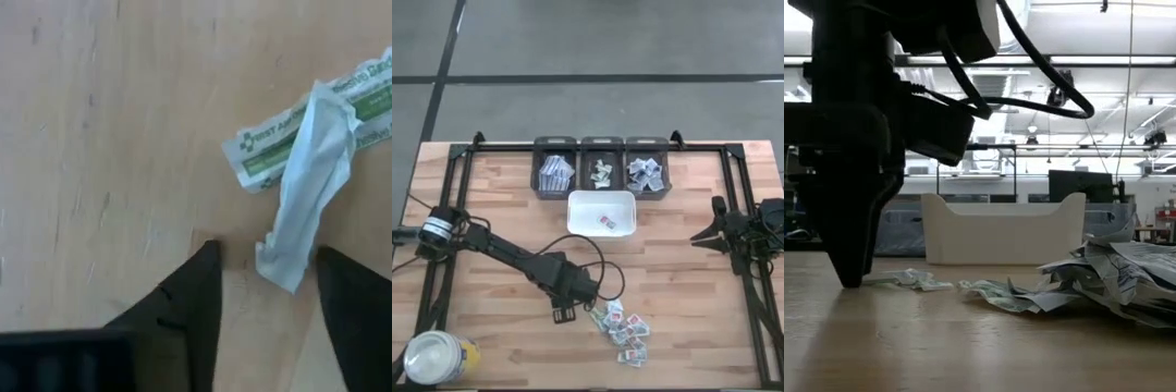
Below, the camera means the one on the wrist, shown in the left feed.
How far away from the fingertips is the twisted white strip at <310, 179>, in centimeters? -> 2.9 cm
